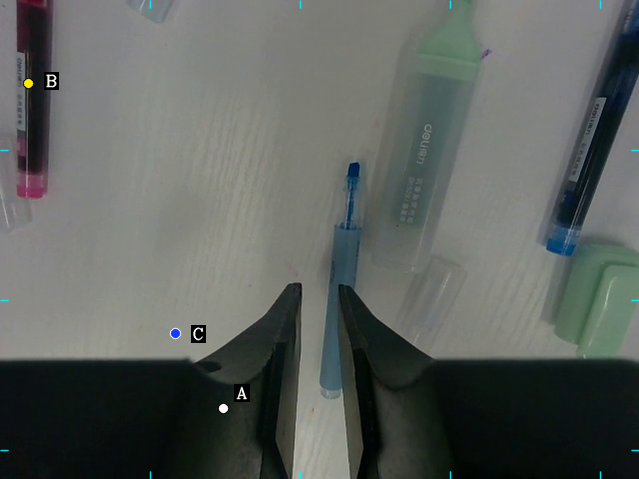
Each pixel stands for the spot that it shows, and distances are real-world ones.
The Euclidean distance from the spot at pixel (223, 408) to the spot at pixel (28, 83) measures 17 cm.
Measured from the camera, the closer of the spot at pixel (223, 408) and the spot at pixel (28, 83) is the spot at pixel (223, 408).
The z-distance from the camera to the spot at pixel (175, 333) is 19 cm.
